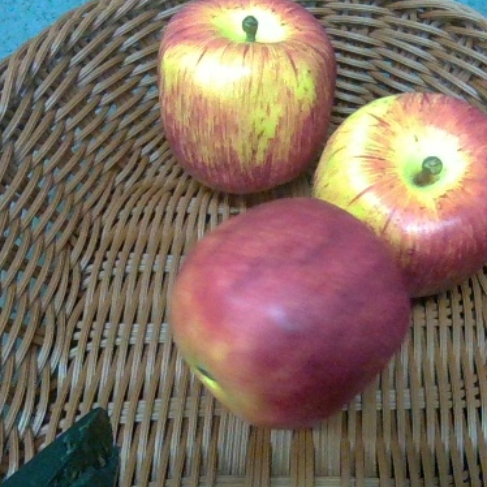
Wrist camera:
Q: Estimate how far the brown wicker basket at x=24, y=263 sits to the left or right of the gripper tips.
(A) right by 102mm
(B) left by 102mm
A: B
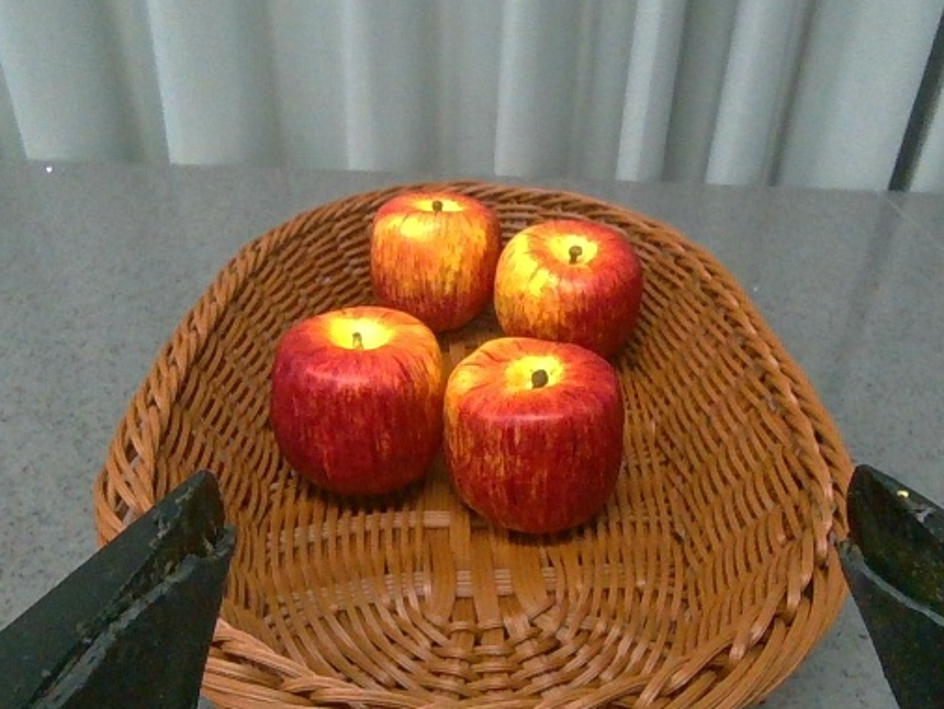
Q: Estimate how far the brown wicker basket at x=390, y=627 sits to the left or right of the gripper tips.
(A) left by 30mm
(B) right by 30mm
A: A
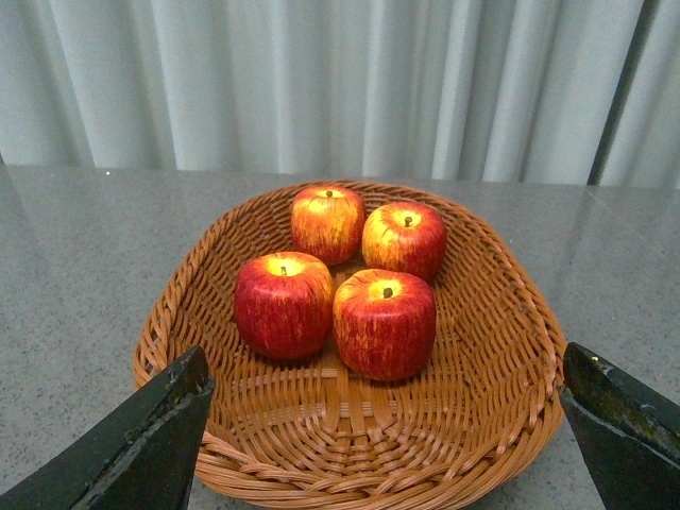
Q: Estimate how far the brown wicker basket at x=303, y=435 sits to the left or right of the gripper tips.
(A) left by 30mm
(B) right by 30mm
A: A
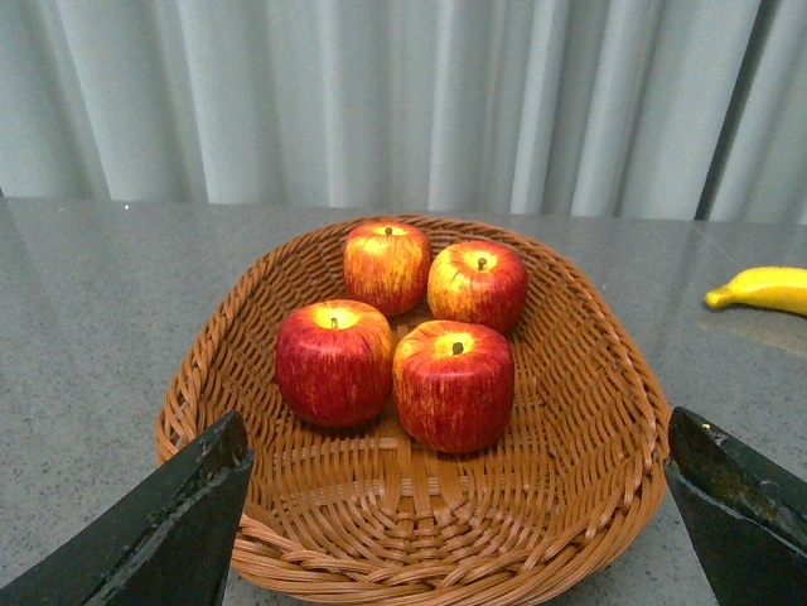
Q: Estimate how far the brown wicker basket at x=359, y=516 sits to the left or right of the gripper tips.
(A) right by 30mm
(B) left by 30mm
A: B
